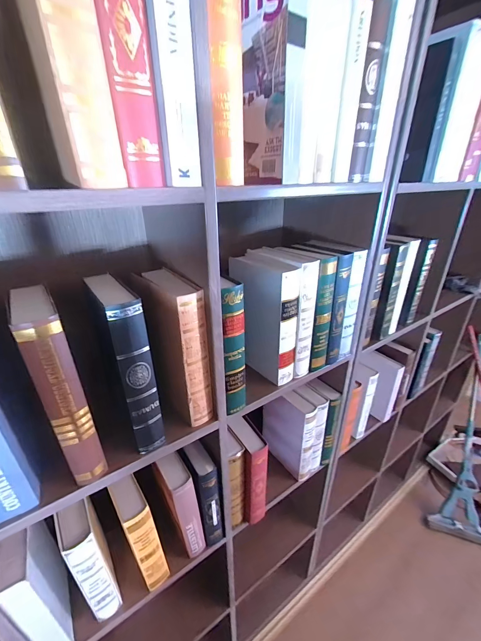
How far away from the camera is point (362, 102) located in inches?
19.10

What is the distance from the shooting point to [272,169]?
42.5 centimetres

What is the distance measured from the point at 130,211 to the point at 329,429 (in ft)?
2.52

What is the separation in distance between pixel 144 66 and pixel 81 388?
14.88 inches

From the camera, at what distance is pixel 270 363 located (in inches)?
24.00

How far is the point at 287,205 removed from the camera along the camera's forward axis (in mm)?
763

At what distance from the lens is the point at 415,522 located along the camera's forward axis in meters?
1.54

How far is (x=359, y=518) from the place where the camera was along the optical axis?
5.040 feet

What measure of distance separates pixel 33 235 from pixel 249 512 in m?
0.80

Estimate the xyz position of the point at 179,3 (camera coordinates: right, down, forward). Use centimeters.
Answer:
(-6.0, -31.6, 27.8)

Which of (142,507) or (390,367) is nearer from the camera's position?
(142,507)

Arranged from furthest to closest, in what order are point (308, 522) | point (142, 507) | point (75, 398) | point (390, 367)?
point (308, 522), point (390, 367), point (142, 507), point (75, 398)

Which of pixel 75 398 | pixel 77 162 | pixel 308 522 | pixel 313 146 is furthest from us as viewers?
pixel 308 522

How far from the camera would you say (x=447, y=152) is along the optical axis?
805 mm

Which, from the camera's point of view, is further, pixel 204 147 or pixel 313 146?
pixel 313 146

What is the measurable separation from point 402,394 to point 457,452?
1.06 metres

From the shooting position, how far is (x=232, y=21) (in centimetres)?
31.6

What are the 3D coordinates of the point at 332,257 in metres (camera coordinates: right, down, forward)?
(0.189, -0.130, 0.571)

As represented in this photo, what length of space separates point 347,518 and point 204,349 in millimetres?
1635

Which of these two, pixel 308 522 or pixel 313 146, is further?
pixel 308 522

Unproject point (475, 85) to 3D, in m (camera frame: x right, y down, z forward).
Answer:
(0.604, -0.606, 0.718)

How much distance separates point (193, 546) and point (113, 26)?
892 mm

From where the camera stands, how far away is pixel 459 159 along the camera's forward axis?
29.32 inches
